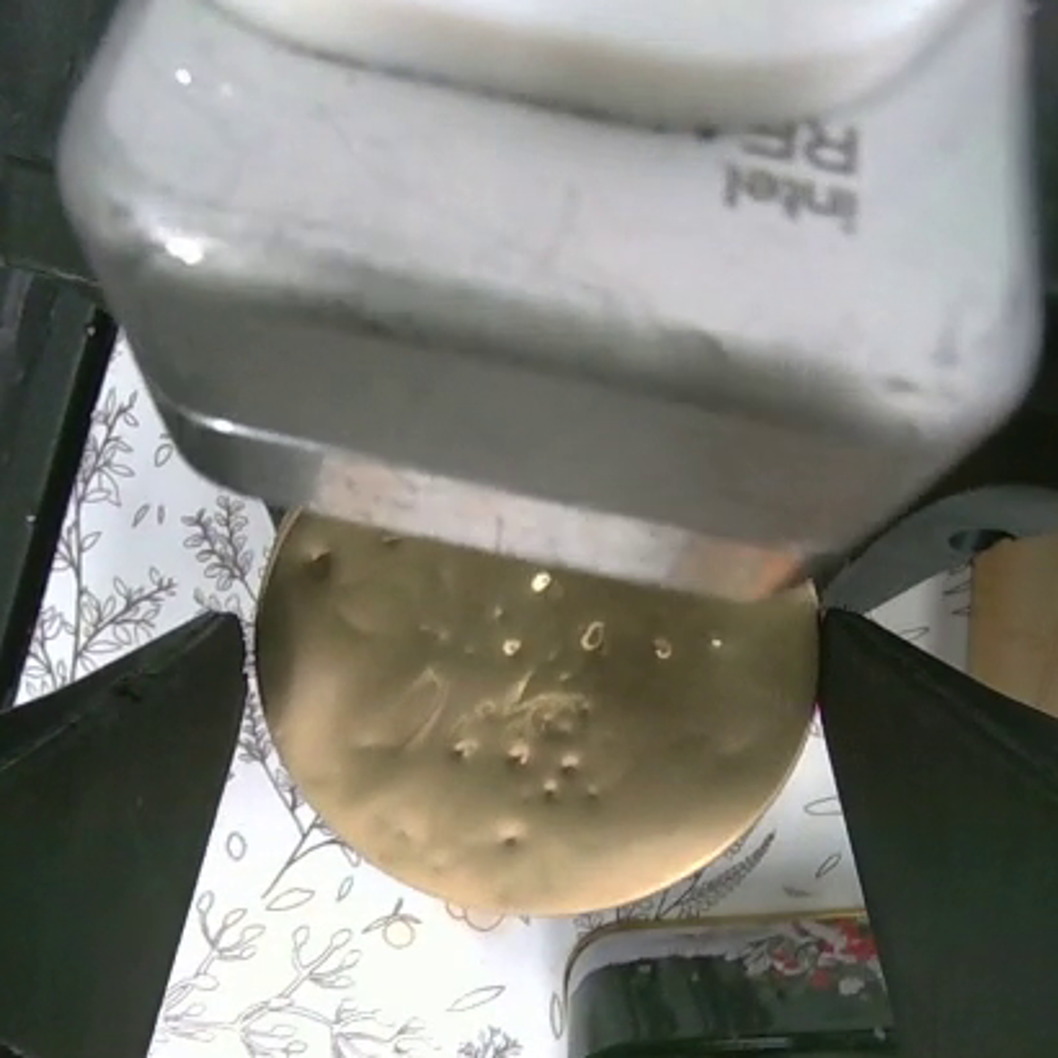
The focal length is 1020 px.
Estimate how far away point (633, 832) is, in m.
0.149
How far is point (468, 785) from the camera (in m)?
0.149
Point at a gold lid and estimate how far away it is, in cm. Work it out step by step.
Location: (527, 739)
Opposite edges: (261, 692), (787, 771)
Size in pixels = √((787 - 261)² + (771 - 692)²) = 532 px
Real size ≈ 7.7 cm
Depth = focal length · real size / size in pixels = 1020 · 7.7 / 532 = 14.8 cm
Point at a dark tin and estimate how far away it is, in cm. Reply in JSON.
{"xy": [762, 1005], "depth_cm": 18.9}
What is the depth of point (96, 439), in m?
0.217
